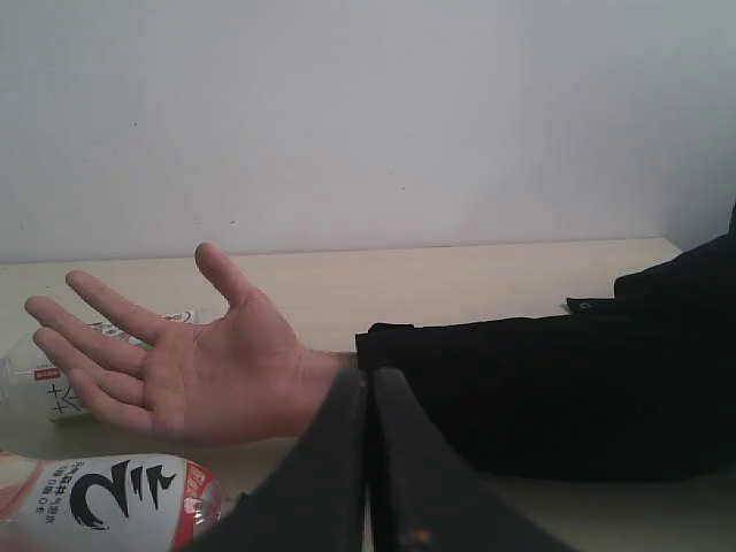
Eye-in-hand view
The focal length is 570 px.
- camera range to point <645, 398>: 331 mm
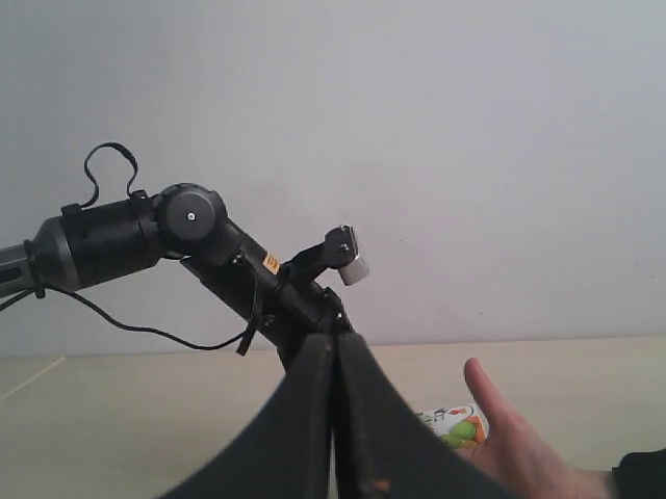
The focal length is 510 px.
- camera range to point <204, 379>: 759 mm
